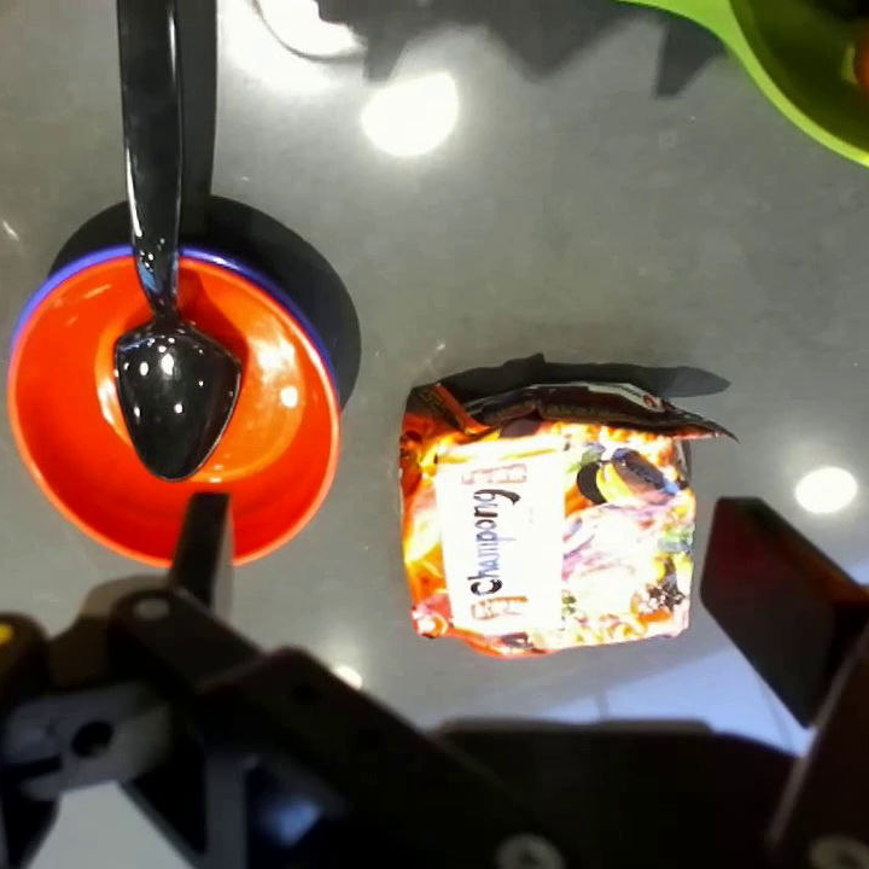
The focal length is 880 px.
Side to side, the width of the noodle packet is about 5.0 in.
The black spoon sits 14.4 in from the camera.
